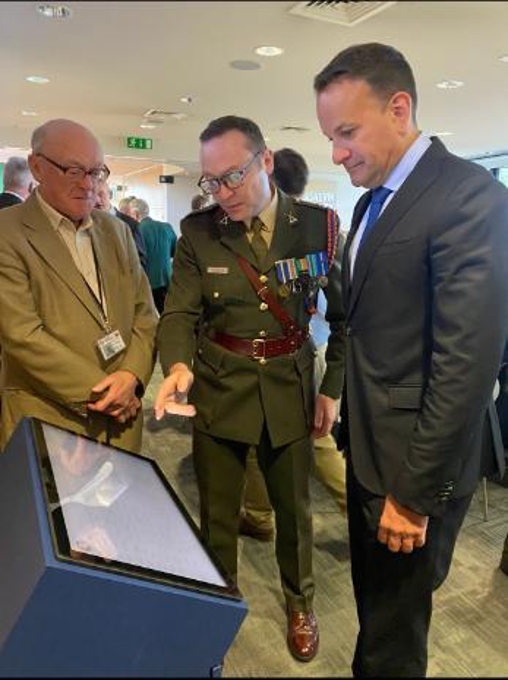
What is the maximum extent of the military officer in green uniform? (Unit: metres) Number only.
1.82

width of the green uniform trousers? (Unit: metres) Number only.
0.43

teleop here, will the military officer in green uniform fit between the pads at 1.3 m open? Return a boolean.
true

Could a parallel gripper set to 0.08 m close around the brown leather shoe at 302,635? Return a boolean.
false

